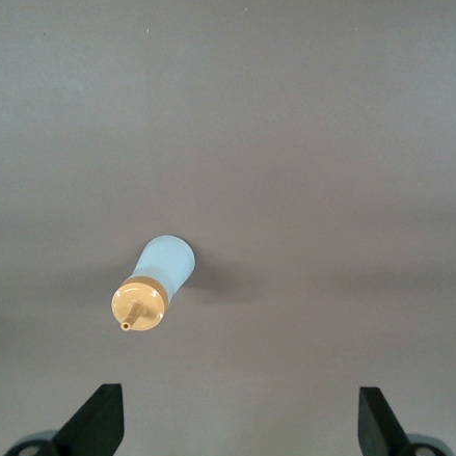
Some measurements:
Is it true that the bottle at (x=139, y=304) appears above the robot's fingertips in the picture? yes
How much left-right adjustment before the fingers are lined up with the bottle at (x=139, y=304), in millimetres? left: 116 millimetres
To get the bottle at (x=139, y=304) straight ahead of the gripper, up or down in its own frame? down
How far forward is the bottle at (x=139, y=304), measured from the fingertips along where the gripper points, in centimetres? 23.3 centimetres
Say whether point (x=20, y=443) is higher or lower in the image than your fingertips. lower
